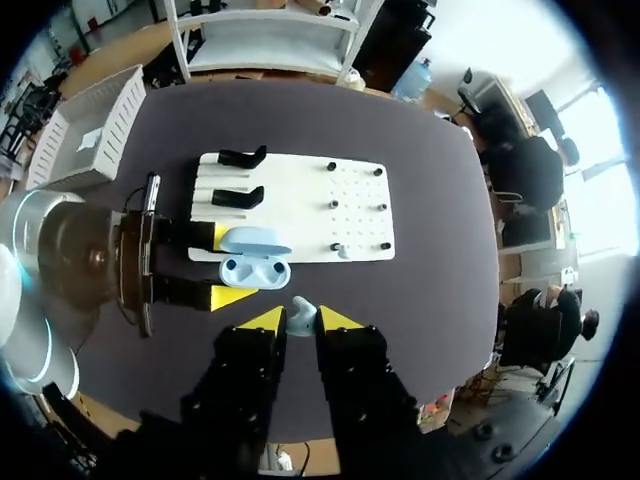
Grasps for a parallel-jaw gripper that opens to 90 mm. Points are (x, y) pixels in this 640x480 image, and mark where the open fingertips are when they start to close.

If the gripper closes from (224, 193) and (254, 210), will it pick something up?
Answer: No

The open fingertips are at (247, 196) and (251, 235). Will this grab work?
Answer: No

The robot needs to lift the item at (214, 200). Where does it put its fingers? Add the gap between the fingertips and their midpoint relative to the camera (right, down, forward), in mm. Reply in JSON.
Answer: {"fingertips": [[237, 217], [239, 187]], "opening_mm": 43, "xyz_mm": [-91, -41, 267]}

